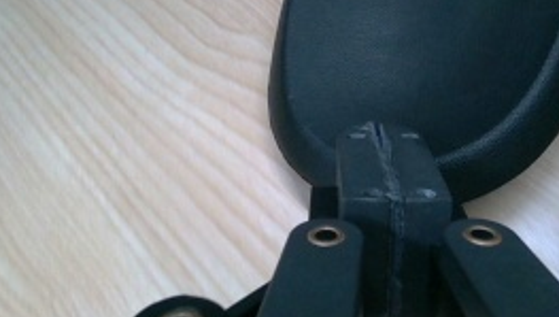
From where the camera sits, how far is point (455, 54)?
109 mm

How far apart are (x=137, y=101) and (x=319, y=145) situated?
9.5 centimetres

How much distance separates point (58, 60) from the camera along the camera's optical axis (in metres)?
0.208

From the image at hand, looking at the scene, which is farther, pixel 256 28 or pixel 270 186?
pixel 256 28

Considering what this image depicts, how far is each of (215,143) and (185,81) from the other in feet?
0.108

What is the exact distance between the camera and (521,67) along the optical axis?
0.311 feet

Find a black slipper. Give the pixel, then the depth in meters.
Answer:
(453, 22), 0.114 meters

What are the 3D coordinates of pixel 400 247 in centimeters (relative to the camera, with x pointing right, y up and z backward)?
(2.1, -1.5, -7.7)

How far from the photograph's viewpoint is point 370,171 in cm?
8.4

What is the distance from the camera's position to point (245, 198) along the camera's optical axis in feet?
0.479

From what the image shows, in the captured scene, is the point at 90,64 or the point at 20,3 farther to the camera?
the point at 20,3

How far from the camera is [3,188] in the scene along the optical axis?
0.182 meters

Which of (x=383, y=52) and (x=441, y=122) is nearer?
(x=441, y=122)

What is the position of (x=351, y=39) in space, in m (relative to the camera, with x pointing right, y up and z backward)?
(0.021, 0.034, -0.129)

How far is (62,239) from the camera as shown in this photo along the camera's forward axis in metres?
0.162

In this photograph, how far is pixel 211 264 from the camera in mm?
140

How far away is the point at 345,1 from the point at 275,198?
64 mm

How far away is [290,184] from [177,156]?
4.3 centimetres
